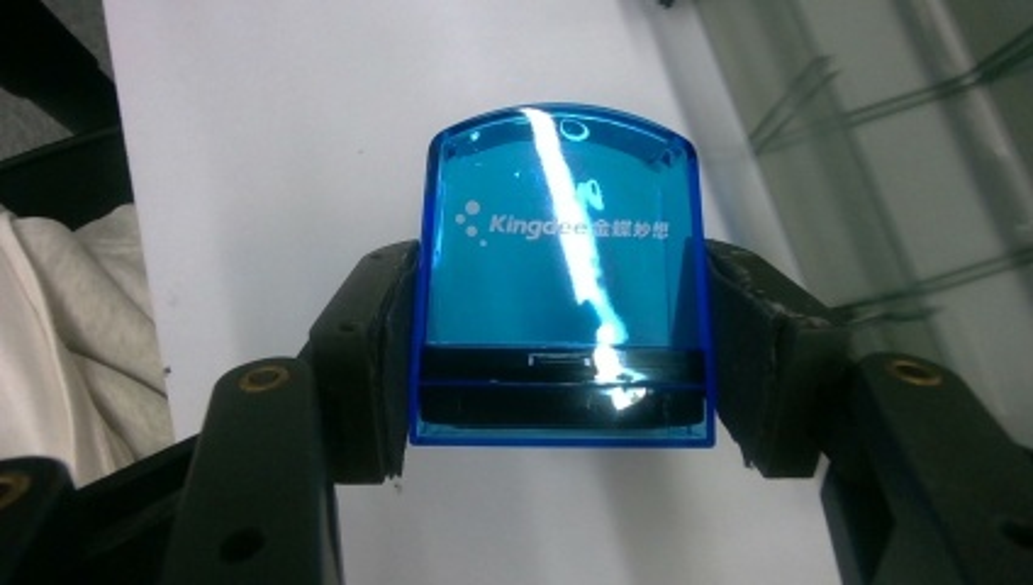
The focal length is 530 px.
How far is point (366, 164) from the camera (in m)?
0.150
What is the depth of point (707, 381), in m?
0.078
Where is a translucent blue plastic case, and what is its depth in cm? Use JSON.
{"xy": [561, 337], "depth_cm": 7.9}
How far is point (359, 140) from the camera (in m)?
0.151
